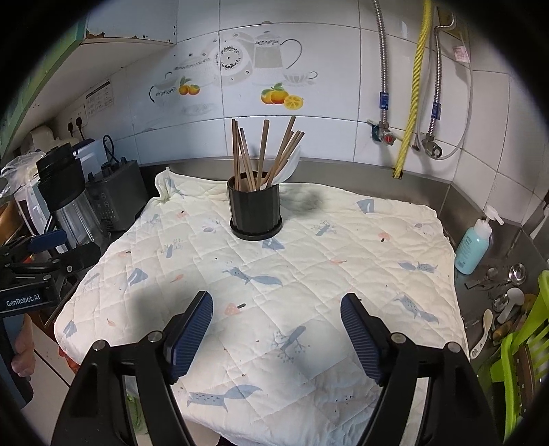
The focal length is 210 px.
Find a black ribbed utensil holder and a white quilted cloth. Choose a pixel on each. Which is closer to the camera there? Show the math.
Black ribbed utensil holder: pixel (256, 219), depth ≈ 40.2 cm
White quilted cloth: pixel (275, 374), depth ≈ 22.4 cm
Comparison: 22.4 < 40.2
Closer: white quilted cloth
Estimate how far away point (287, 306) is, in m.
0.306
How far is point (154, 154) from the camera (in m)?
0.547
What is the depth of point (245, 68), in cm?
37.4
